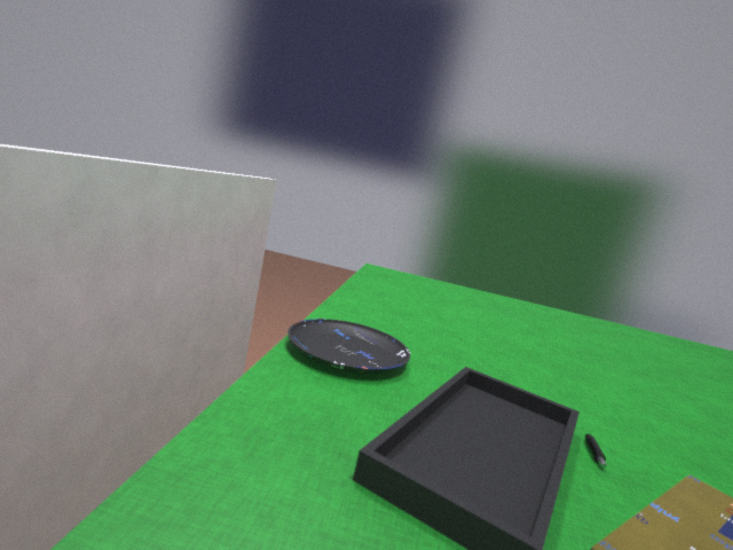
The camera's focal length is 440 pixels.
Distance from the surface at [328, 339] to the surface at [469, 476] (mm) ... 263
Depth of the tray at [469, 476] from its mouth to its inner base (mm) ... 16
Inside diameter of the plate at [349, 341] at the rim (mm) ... 141
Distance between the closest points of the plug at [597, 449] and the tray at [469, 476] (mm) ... 11
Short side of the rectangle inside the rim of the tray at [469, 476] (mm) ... 107
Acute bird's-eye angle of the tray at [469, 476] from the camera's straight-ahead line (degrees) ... 28
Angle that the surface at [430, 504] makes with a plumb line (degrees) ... 0
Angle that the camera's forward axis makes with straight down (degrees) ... 79
